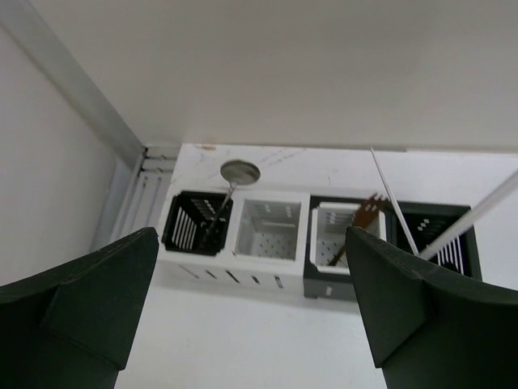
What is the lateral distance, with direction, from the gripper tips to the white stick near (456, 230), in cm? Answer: right 22.7
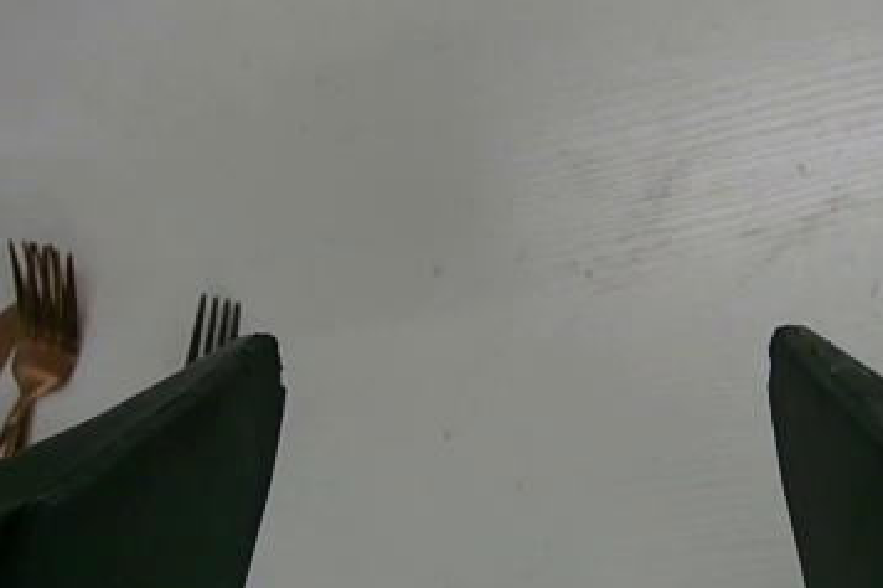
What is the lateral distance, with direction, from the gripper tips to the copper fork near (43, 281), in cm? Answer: left 20.6
